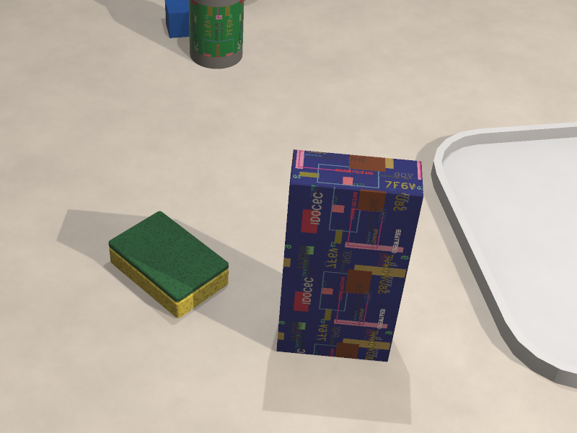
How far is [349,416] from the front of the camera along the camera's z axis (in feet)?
2.17

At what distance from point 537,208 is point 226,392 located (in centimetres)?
35.5

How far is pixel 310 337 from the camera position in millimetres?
685

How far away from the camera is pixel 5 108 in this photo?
906 millimetres

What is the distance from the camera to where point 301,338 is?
0.69 m

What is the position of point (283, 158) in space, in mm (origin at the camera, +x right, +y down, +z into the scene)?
(-5, -57, 874)

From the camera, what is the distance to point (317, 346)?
69.1 cm

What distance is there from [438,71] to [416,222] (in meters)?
0.45

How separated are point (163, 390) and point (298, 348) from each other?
0.356 ft

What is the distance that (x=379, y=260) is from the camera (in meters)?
0.62

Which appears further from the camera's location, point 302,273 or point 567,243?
point 567,243

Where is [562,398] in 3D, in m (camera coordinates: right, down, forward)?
(0.209, 0.139, 0.683)

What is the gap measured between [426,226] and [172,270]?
24.1cm

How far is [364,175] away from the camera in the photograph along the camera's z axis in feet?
1.94

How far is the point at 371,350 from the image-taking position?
0.69 m

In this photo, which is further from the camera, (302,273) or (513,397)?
(513,397)

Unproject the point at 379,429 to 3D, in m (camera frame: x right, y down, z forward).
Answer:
(0.067, 0.155, 0.654)

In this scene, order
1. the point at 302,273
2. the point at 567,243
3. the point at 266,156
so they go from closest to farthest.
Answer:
the point at 302,273, the point at 567,243, the point at 266,156

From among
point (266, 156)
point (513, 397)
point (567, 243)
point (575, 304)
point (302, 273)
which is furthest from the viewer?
point (266, 156)

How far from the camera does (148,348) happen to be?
2.280ft

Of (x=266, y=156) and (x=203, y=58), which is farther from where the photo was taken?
(x=203, y=58)

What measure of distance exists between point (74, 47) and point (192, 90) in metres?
0.15

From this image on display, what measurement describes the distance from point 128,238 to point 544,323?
1.147 feet
